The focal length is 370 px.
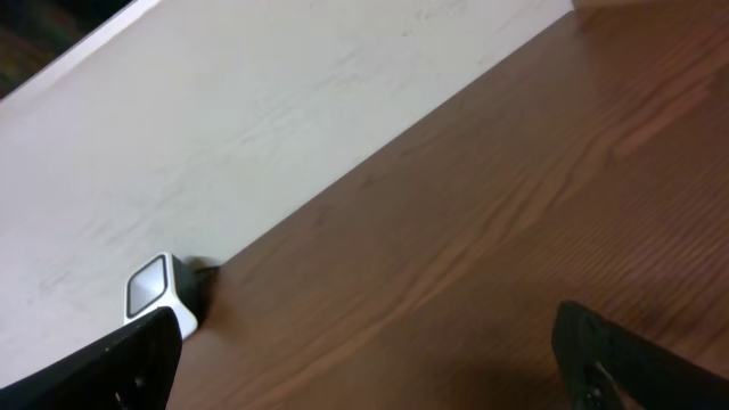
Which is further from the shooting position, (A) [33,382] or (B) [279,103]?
(B) [279,103]

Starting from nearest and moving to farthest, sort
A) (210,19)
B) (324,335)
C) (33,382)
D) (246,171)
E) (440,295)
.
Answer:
(33,382) → (440,295) → (324,335) → (210,19) → (246,171)

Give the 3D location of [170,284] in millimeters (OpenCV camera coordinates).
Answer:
(-259, 110, 499)

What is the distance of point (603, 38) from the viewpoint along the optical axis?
487 millimetres

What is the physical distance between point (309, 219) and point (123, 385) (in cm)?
50.1

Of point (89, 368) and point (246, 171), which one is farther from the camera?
point (246, 171)

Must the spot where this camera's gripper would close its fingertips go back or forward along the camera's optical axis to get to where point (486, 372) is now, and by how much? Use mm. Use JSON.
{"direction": "forward", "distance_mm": 149}

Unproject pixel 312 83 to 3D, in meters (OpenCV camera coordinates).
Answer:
(-0.073, -0.180, 0.556)

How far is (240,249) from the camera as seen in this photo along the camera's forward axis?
62.8cm

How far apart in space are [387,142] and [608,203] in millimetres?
378

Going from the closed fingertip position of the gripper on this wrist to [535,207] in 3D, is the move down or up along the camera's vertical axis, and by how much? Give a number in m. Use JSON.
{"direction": "up", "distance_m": 0.031}

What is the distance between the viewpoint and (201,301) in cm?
55.3

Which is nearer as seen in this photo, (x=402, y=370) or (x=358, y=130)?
(x=402, y=370)

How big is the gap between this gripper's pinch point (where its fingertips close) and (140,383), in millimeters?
50

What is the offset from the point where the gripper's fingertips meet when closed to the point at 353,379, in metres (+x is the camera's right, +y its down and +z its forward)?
(-0.006, 0.109, 0.205)

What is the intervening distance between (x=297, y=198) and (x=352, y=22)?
11.23 inches

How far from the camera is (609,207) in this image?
28.5 cm

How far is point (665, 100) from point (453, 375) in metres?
0.315

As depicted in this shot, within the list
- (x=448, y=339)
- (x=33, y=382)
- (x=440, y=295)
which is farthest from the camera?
(x=440, y=295)

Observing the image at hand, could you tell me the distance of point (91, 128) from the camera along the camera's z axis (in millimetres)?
507

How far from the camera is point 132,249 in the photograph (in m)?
0.582

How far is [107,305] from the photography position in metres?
0.608

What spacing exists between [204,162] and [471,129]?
15.48 inches

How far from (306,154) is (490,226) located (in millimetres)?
339

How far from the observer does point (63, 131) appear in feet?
1.642

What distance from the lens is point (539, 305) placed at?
0.848ft

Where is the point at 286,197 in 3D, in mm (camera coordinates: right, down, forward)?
(-124, -9, 612)
